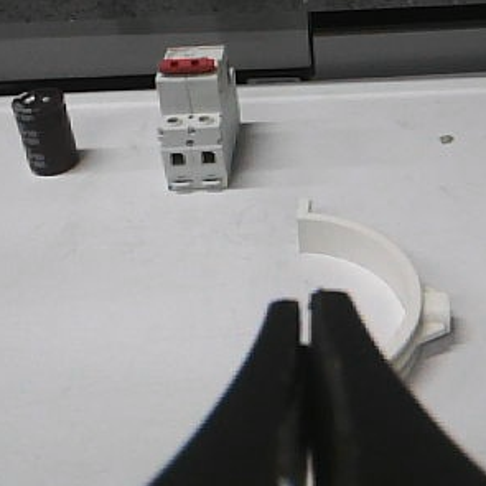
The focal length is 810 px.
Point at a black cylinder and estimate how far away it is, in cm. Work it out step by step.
Position in the image: (42, 119)
Edge pixels: (34, 89), (57, 173)
Apparent span = √((57 − 34)² + (173 − 89)²) = 87 px
True span ≈ 5.2 cm
Depth = focal length × true span ÷ apparent span = 810 × 5.2 ÷ 87 = 48.4 cm
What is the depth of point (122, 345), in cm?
36.4
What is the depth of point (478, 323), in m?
0.360
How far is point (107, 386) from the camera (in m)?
0.343
